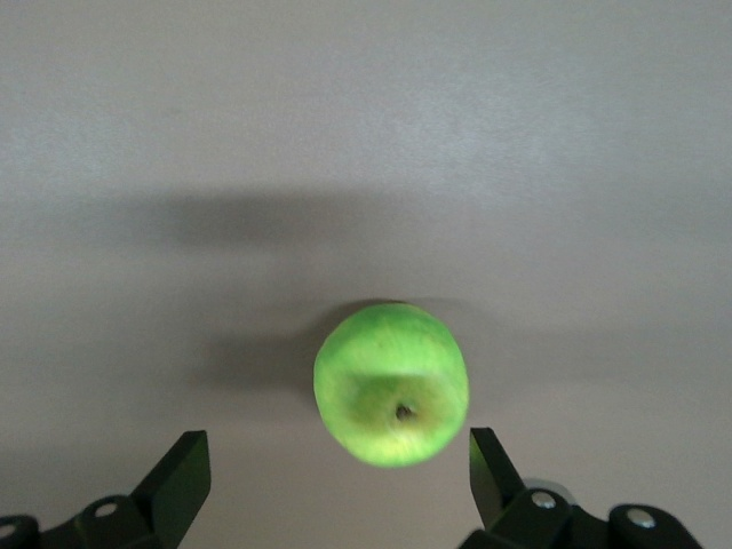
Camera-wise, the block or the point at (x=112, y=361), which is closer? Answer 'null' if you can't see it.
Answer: null
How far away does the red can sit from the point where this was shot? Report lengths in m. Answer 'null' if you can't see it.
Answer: null
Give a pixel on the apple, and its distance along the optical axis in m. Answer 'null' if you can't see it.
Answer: (x=391, y=383), 0.198 m
